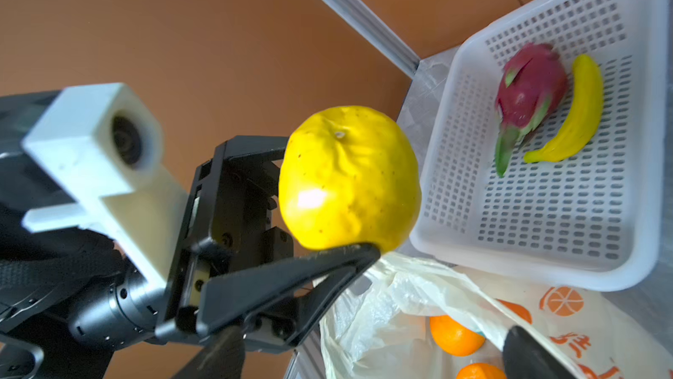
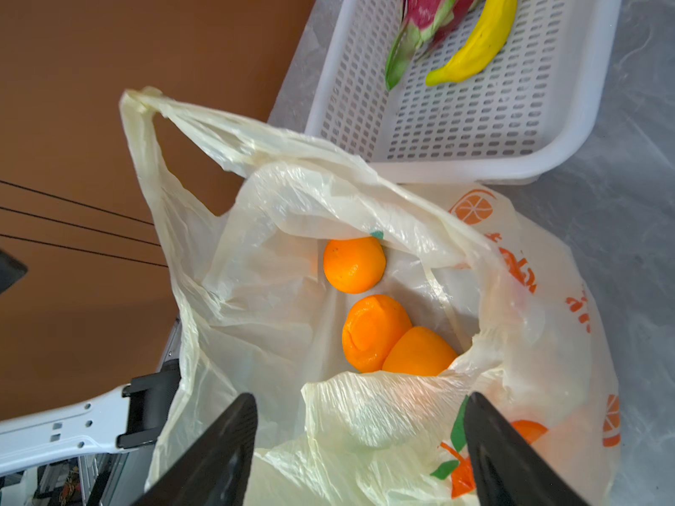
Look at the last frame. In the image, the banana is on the right.
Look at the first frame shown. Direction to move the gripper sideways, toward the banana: right.
